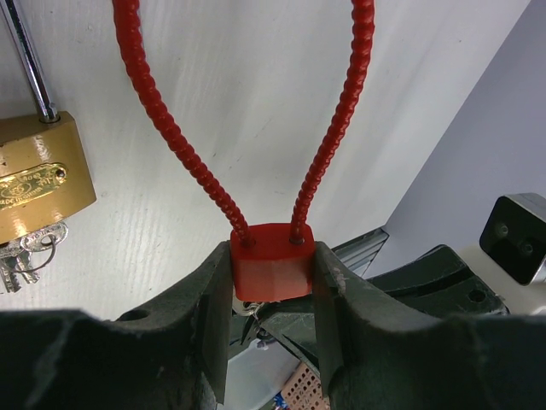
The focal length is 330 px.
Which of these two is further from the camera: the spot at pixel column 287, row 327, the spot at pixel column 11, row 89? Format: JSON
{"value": "spot at pixel column 287, row 327"}
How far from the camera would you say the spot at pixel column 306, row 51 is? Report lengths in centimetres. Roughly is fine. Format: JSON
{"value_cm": 22}
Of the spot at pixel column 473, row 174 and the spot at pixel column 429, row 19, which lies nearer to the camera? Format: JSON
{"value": "spot at pixel column 429, row 19"}
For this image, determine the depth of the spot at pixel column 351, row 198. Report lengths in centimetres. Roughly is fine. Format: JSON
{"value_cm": 44}
